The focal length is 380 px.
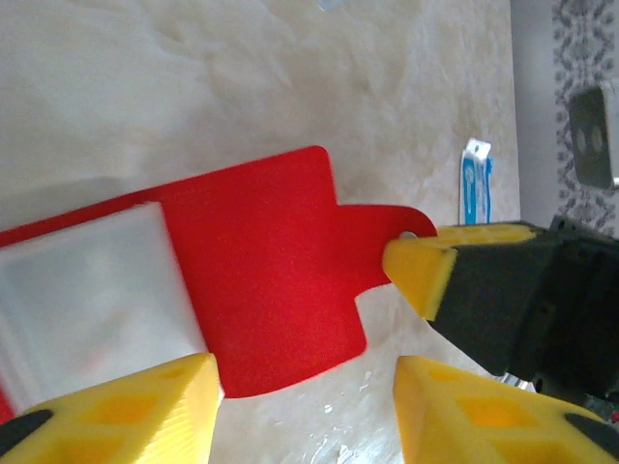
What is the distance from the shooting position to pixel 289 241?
0.599ft

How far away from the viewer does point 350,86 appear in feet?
0.879

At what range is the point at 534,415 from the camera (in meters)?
0.063

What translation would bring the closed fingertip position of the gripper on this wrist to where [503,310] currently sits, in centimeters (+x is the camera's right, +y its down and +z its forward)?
(7.7, -0.5, 5.4)

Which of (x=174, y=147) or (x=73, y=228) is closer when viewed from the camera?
(x=73, y=228)

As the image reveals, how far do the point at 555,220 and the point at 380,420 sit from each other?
204mm

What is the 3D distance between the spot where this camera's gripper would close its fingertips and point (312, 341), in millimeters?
100

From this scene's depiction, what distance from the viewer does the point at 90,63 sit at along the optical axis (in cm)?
14.8

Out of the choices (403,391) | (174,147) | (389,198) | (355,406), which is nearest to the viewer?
(403,391)

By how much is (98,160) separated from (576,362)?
0.199 m

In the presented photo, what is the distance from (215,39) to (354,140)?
0.120 meters

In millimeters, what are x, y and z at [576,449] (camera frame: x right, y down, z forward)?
(40, 31, 54)

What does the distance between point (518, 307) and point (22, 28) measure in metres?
0.208

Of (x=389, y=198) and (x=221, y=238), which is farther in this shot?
(x=389, y=198)

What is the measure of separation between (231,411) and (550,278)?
6.39 inches

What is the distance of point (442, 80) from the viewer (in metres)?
0.375

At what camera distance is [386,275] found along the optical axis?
18.8cm

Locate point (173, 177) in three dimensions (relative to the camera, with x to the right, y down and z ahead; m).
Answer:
(-0.060, -0.027, 0.175)

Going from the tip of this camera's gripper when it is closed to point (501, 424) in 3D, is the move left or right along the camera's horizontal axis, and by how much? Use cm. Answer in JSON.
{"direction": "right", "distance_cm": 3.7}

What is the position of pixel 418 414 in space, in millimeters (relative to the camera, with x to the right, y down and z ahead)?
(23, 36, 76)

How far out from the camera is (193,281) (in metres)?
0.177

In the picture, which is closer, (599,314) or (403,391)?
(403,391)

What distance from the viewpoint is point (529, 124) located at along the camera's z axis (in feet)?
1.986

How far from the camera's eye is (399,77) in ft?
1.038

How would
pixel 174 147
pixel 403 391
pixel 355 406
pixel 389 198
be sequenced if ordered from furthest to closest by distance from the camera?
pixel 389 198, pixel 355 406, pixel 174 147, pixel 403 391

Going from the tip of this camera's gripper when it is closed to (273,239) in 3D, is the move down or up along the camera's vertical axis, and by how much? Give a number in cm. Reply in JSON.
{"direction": "up", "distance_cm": 3.2}

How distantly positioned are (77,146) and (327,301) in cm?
12.8
